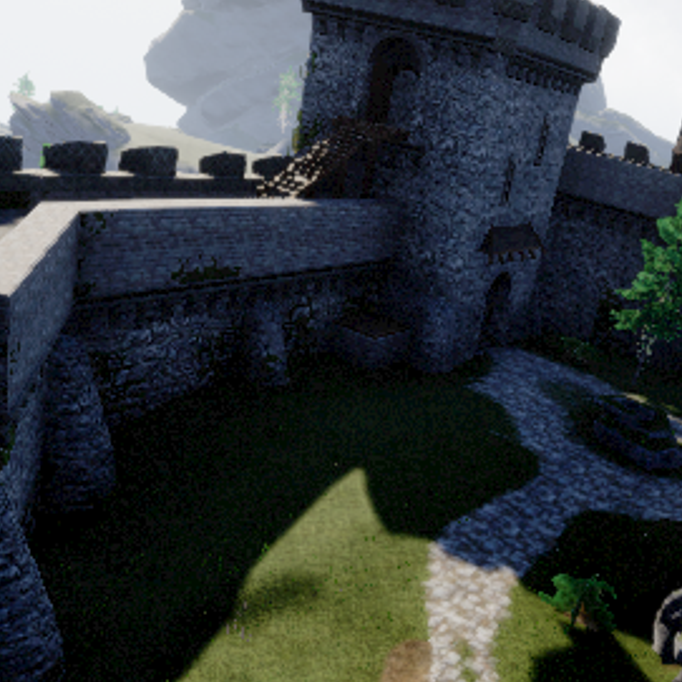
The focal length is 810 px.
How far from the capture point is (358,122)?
36.0 meters

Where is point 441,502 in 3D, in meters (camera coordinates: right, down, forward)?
(3.18, 4.96, 24.42)

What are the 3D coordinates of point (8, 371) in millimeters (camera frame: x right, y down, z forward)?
(-6161, 618, 16902)

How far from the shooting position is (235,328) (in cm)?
3116

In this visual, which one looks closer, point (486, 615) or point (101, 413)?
point (486, 615)

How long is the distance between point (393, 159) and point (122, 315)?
15354 mm

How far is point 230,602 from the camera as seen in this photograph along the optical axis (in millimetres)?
21168

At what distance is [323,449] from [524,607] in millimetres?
9870

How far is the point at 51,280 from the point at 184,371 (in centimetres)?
969

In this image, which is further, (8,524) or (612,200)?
(612,200)

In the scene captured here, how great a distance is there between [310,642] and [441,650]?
3279 mm

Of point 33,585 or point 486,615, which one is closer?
point 33,585

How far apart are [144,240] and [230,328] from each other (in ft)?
19.4

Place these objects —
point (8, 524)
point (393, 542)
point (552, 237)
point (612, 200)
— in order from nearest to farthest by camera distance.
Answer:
1. point (8, 524)
2. point (393, 542)
3. point (612, 200)
4. point (552, 237)

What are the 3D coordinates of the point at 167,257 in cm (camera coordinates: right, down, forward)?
(-517, -256, 2683)

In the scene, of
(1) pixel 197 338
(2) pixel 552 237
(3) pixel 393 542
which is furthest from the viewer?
(2) pixel 552 237

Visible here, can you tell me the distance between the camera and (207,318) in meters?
29.8

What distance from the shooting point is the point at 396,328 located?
36204 millimetres

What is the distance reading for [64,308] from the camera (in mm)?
22777

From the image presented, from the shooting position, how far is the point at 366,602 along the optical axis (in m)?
20.3

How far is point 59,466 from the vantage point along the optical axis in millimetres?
24950

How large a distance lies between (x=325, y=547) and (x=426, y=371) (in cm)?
1496

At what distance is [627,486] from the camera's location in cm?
2647
